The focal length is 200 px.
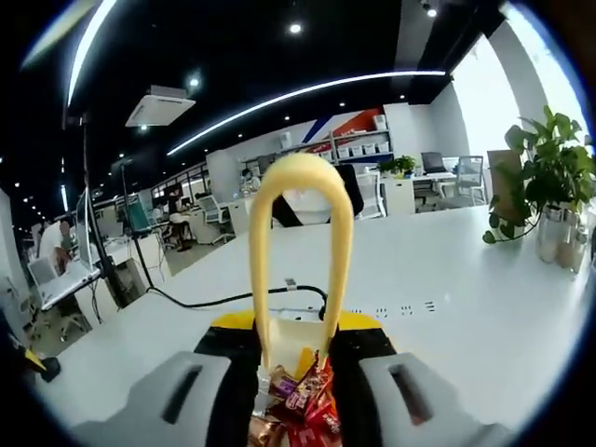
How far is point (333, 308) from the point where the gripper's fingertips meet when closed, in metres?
0.065

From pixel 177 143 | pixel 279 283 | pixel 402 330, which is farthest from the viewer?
pixel 177 143

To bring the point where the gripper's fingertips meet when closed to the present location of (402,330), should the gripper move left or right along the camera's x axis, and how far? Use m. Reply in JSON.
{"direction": "right", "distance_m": 0.140}

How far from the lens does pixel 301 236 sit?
2.489 ft

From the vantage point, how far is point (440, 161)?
2153 mm

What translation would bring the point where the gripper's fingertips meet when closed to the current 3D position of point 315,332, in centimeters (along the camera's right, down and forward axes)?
(1.5, 9.3, 10.5)

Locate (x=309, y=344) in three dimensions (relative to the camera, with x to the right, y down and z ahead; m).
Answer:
(0.019, 0.163, 0.227)

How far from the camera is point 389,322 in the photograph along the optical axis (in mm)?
239

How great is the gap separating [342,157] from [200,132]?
10.873 ft

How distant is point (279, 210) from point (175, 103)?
258.2cm

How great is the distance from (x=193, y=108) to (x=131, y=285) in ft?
10.429

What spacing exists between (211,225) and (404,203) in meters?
3.344

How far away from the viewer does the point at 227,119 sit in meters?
3.504

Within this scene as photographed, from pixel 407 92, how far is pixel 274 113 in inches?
131.88

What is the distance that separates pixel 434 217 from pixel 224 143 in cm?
545.8

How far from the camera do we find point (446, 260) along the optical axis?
1.117 ft

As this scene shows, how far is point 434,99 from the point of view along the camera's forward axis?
9.673 ft

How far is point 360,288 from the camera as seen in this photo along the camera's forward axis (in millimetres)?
348

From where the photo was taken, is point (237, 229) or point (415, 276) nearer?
point (415, 276)

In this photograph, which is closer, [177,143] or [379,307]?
[379,307]

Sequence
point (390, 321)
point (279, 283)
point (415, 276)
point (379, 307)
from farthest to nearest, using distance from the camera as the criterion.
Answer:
point (279, 283) → point (415, 276) → point (379, 307) → point (390, 321)

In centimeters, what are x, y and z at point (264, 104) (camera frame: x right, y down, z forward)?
(-58.0, -224.3, 322.3)

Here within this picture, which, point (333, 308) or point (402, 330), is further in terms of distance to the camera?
point (402, 330)

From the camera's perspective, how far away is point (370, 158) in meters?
4.054

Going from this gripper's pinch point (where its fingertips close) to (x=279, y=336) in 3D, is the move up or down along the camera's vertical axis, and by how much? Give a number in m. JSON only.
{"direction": "down", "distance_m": 0.110}

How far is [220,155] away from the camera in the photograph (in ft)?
15.633

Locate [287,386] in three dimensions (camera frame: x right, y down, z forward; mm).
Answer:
(-9, 173, 154)
